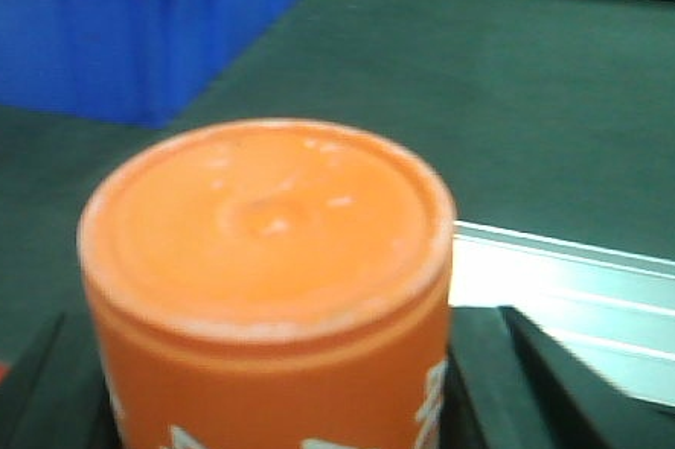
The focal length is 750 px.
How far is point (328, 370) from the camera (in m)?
0.07
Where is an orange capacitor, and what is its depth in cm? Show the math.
Location: (265, 257)
Edge pixels: (96, 331), (447, 331)
Apparent span = 447 - 96 = 351 px
Real span: about 3.8 cm
Depth = focal length * real span / apparent span = 750 * 3.8 / 351 = 8.1 cm
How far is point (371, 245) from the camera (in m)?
0.08
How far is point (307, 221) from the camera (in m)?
0.09
